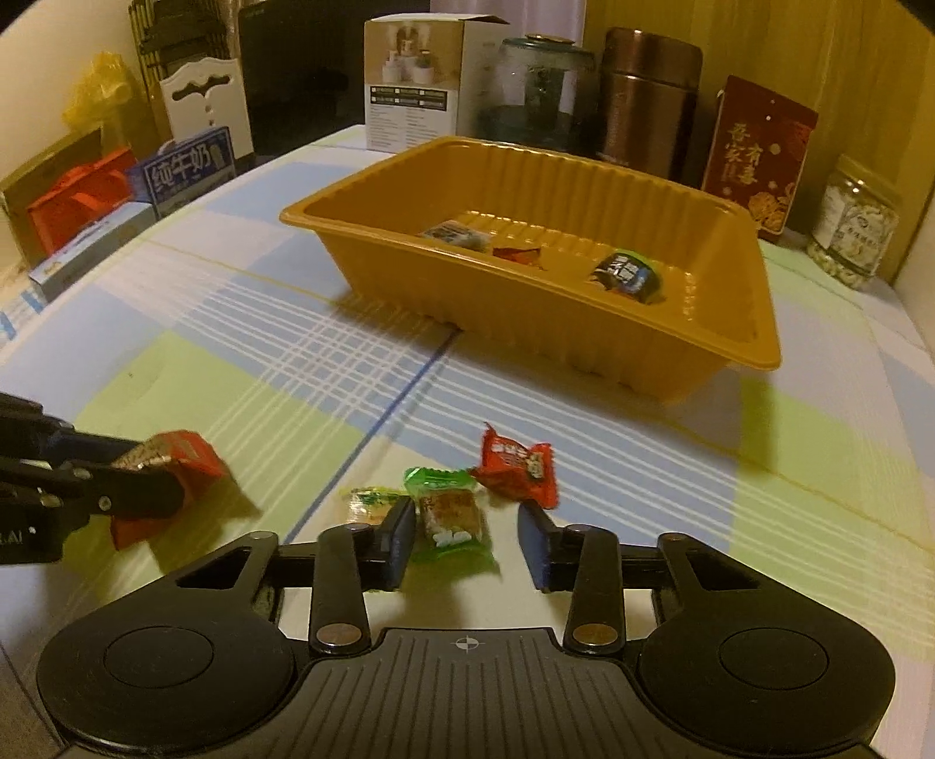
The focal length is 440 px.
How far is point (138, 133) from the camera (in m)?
0.81
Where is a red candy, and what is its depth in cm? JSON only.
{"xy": [518, 473], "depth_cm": 17.4}
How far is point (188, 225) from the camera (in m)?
0.36
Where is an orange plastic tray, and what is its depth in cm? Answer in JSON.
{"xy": [572, 206], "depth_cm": 32.5}
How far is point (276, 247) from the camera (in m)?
0.32
